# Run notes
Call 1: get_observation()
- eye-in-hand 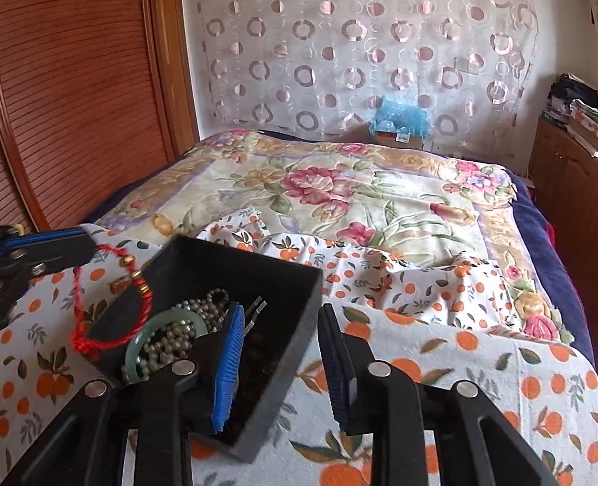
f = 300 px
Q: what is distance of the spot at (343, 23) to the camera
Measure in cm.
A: Roughly 142.9cm from the viewpoint.
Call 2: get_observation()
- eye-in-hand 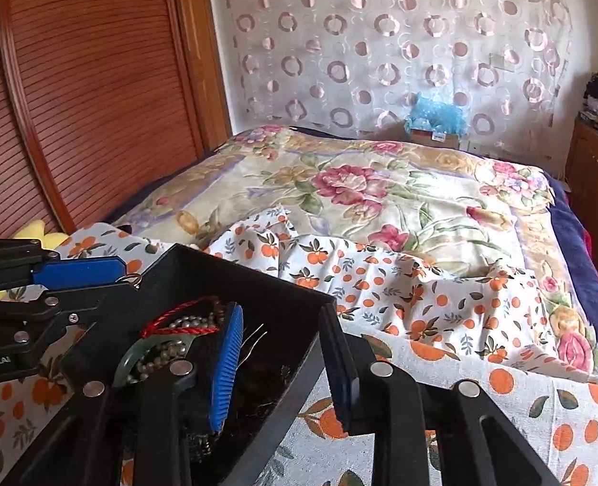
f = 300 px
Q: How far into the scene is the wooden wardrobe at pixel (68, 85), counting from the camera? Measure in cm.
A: About 58.8cm.
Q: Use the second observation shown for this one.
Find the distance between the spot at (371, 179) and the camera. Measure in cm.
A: Approximately 97.7cm.
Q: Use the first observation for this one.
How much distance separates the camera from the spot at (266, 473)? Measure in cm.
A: I'd say 13.9cm.
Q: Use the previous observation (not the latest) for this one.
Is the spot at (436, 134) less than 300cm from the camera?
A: yes
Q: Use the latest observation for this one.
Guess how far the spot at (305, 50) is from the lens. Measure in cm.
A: It's roughly 163.1cm from the lens.
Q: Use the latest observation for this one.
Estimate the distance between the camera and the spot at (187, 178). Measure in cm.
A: The depth is 97.4cm.
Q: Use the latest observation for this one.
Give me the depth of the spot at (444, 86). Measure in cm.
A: Somewhere near 146.3cm.
